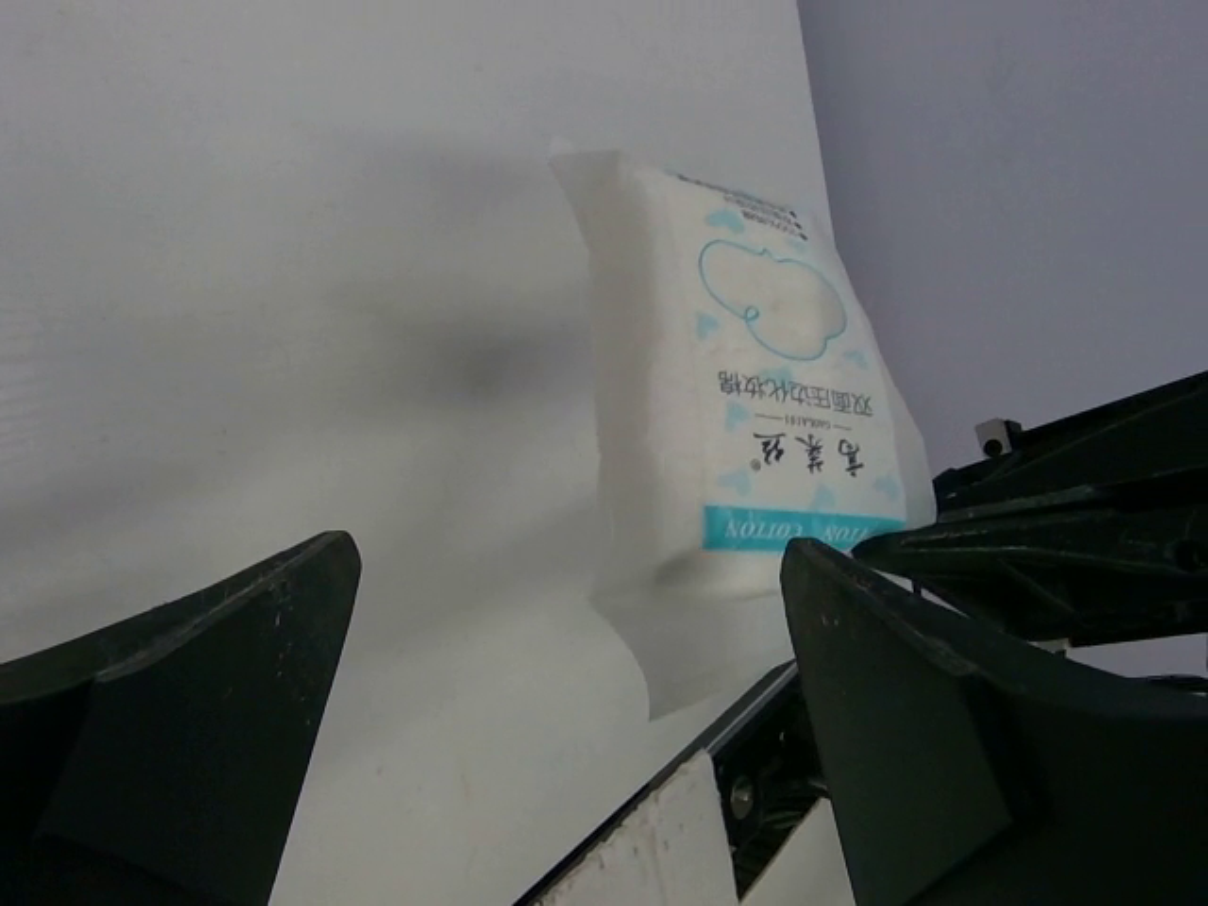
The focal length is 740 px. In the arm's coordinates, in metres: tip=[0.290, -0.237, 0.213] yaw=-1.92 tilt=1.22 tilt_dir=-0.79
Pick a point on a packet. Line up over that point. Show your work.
Packet: at (755, 378)
Going straight down, the gripper lands at: (197, 554)
Gap right in the image ≈ 0.051 m
Gap up in the image ≈ 0.043 m
Image right, in the arm's axes = (cos(yaw), sin(yaw)) = (cos(-1.92), sin(-1.92)) = (-0.342, -0.940)
Image up, in the arm's axes = (-sin(yaw), cos(yaw)) = (0.940, -0.342)
Move = gap right × image right + gap up × image up = 0.051 × (-0.342, -0.940) + 0.043 × (0.940, -0.342) = (0.023, -0.063) m
Goal = tip + move = (0.290, -0.237) + (0.023, -0.063) = (0.313, -0.300) m
Length of the move = √(0.023² + (-0.063)²) = 0.067 m
Lined up before moving (within 0.02 m)? 0.067 ≥ 0.02, so no
